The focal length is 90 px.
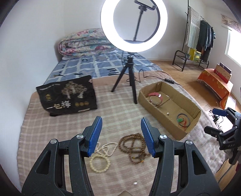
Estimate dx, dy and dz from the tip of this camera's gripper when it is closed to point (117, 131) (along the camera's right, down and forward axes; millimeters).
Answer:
(-12, 89, 168)

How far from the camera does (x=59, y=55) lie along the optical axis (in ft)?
3.00

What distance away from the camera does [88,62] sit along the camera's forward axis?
2.607ft

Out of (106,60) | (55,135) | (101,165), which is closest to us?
(101,165)

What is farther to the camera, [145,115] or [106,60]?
[106,60]

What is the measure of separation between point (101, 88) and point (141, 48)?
0.921 ft

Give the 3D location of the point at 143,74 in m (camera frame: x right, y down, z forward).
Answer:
(0.155, -0.141, 0.611)

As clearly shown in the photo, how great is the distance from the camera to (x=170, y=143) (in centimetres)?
6.1

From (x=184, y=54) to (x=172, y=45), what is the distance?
0.34 meters

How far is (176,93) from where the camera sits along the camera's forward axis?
0.39 metres

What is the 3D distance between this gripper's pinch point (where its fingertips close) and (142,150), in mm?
176

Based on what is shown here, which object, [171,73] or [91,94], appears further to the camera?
[171,73]

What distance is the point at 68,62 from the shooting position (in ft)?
2.79

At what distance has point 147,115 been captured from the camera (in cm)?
35.1

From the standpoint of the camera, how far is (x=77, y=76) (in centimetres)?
59.5

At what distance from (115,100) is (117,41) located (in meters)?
0.25

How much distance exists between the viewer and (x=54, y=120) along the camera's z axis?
0.30 metres

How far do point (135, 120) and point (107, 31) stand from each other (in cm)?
31.1

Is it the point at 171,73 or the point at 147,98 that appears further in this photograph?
the point at 171,73

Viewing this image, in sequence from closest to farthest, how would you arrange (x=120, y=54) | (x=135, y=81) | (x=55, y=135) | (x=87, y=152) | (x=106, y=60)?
(x=87, y=152) → (x=55, y=135) → (x=135, y=81) → (x=106, y=60) → (x=120, y=54)

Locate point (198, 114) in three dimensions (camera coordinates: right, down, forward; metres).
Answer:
(0.335, 0.083, 0.289)

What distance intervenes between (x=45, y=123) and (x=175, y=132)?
0.50 metres

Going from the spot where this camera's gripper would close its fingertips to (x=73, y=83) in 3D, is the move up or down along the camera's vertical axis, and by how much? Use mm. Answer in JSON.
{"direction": "up", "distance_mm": 74}

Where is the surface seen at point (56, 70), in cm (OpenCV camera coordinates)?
(-63.2, -24.1, 72.4)

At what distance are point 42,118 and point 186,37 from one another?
2.30 meters

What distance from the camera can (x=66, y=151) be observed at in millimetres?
59

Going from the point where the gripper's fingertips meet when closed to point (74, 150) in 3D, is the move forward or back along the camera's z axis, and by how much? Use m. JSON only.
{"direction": "back", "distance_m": 0.075}
